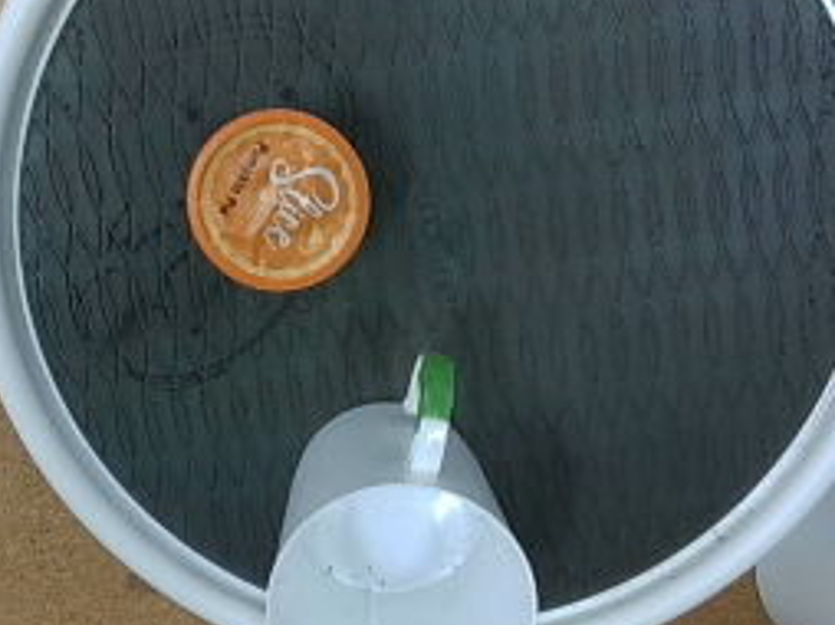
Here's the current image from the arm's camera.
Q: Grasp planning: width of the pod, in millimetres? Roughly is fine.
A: roughly 50 millimetres
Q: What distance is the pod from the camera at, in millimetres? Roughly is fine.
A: roughly 280 millimetres
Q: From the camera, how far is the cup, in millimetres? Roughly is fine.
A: roughly 333 millimetres
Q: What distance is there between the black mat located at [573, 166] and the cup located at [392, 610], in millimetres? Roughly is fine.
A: roughly 156 millimetres
